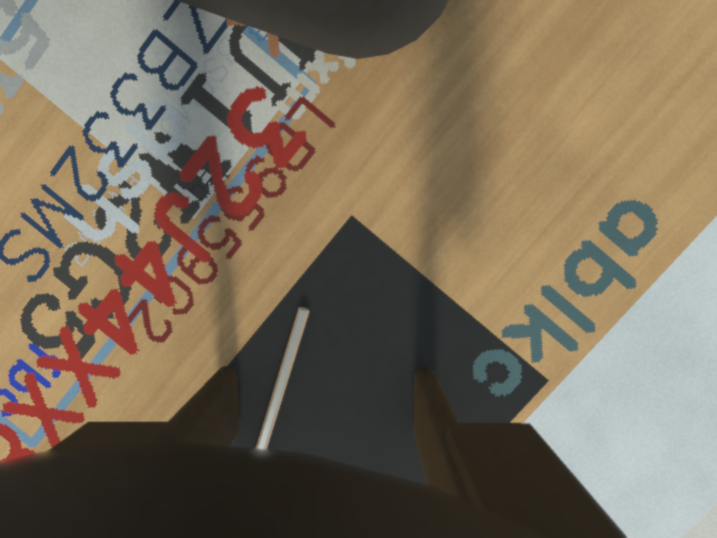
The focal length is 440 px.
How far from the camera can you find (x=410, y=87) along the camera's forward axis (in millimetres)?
122

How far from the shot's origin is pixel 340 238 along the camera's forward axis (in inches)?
4.98

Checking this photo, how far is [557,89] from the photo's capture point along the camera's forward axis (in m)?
0.120

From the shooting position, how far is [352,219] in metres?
0.126

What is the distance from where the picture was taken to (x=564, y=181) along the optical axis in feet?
0.402

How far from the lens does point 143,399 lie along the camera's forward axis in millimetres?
134

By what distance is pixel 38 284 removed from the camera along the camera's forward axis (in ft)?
0.432

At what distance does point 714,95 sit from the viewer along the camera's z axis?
11.9 centimetres

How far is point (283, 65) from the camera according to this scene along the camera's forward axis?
12.2cm

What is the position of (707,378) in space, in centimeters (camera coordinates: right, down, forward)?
(9.9, 3.1, 12.6)
